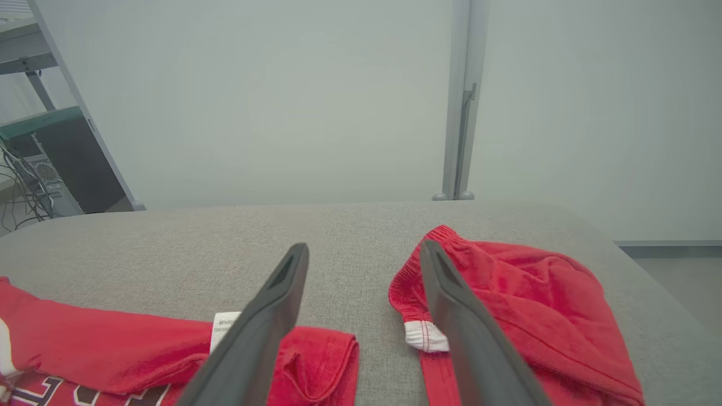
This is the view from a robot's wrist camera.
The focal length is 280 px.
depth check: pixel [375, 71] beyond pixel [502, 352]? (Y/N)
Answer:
Y
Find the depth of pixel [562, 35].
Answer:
57.7 cm
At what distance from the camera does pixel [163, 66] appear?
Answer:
68.1 cm
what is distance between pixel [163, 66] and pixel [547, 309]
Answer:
91.8 cm
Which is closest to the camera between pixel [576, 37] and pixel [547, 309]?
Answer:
Pixel [547, 309]
